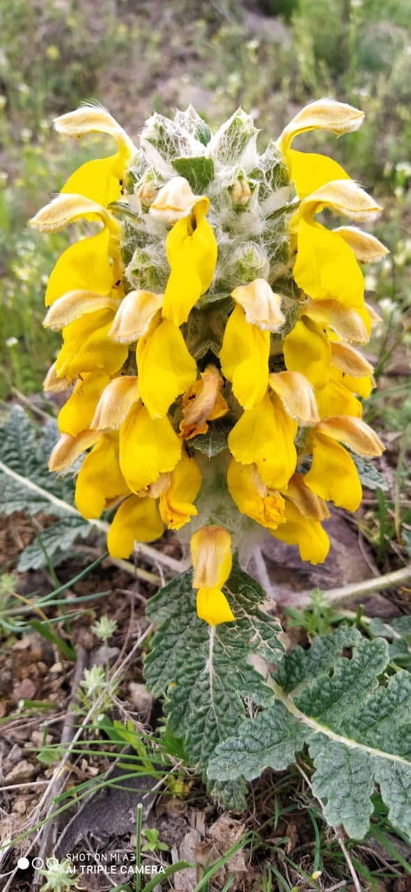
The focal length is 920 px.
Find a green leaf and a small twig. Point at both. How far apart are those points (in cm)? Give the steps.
Green leaf: pixel (209, 666), depth ≈ 26.4 cm
Small twig: pixel (63, 741), depth ≈ 28.9 cm
Gap across the image ≈ 5.4 cm
Depth gap = 28.9 − 26.4 = 2.5 cm
Straight-line distance = √(gap across the image² + depth gap²) = √(5.4² + 2.5²) = 6.0 cm
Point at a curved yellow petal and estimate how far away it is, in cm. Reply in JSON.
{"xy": [245, 359], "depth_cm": 23.4}
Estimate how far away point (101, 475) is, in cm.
26.8
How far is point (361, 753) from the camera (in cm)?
24.5
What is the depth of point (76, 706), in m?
0.29
